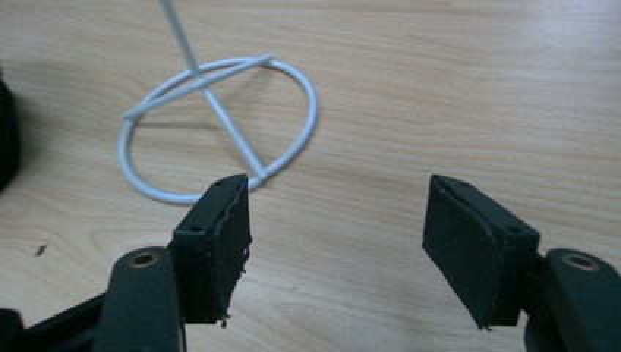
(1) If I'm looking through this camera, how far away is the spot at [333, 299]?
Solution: 13.6 centimeters
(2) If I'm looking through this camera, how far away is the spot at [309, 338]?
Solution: 12.8 centimeters
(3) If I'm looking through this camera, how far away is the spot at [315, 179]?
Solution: 17.6 centimeters
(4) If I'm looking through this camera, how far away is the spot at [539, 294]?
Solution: 6.5 centimeters
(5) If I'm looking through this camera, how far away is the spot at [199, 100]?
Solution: 23.3 centimeters
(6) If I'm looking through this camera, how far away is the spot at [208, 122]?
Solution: 21.6 centimeters
